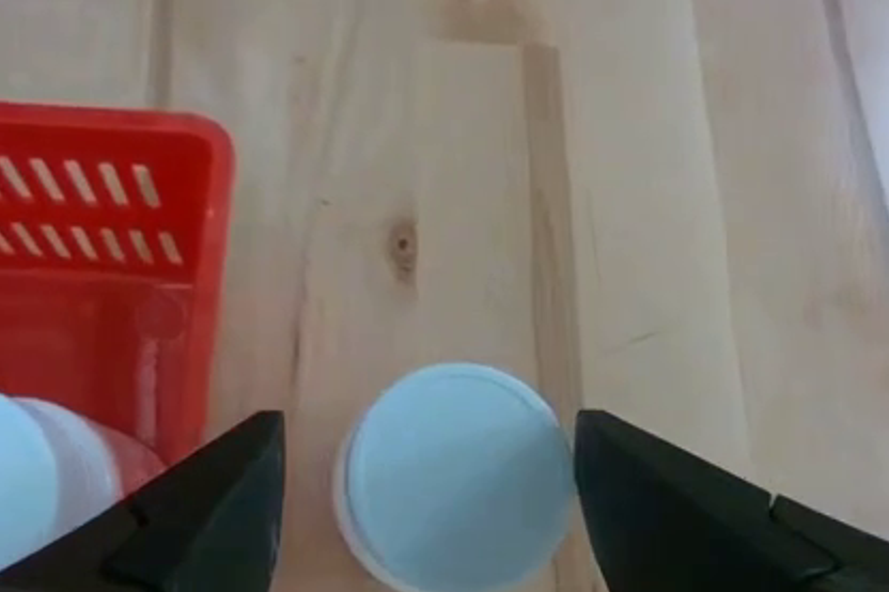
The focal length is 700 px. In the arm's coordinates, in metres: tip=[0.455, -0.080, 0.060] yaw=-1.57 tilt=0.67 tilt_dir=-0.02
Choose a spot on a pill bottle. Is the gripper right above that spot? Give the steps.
Pill bottle: at (454, 479)
Where the gripper would land: (447, 445)
Error right in the picture ~ 0.000 m
Error up in the picture ~ -0.006 m
Picture right, in the arm's axes = (cos(yaw), sin(yaw)) = (cos(-1.57), sin(-1.57)) = (0.001, -1.000)
Picture up, in the arm's axes = (-sin(yaw), cos(yaw)) = (1.000, 0.001)
Move = error right * picture right + error up * picture up = 0.000 * (0.001, -1.000) + (-0.006) * (1.000, 0.001) = (-0.006, 0.000) m
Goal = tip + move = (0.455, -0.080) + (-0.006, 0.000) = (0.449, -0.080) m
Length of the move = sqrt((-0.006)**2 + 0.000**2) = 0.006 m
Lined up (within 0.02 m)? 0.006 < 0.02, so yes
